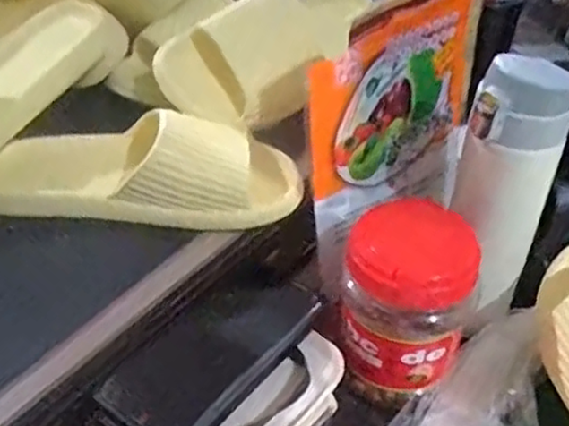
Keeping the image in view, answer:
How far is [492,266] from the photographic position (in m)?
0.50

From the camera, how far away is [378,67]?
49.4cm

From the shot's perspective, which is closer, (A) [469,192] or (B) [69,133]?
(A) [469,192]

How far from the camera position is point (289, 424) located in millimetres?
431

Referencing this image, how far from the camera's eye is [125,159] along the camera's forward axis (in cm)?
55.7

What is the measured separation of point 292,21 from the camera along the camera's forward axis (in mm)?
604

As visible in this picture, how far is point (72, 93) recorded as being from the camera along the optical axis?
565 mm

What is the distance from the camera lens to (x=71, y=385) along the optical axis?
42.8cm

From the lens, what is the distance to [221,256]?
0.52m

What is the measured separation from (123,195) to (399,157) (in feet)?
0.71

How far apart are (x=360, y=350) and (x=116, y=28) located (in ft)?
1.10

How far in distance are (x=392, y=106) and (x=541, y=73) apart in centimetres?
10.7

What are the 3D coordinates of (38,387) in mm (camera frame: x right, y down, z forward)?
(-146, 103, 411)

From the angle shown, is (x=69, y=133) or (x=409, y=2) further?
(x=69, y=133)

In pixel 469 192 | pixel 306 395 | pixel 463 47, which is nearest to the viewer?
pixel 306 395

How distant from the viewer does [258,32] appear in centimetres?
58.8

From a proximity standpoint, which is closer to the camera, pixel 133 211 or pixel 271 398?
pixel 271 398

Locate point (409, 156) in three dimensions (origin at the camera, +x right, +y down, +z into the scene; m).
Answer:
(0.099, -0.045, 0.557)

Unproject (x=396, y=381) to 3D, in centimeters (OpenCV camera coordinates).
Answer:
(7.8, 11.8, 48.8)

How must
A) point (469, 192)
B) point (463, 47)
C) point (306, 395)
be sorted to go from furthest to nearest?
point (463, 47) > point (469, 192) > point (306, 395)

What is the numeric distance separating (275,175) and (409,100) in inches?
4.64

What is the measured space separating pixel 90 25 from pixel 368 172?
0.831 feet

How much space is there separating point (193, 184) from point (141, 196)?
39mm
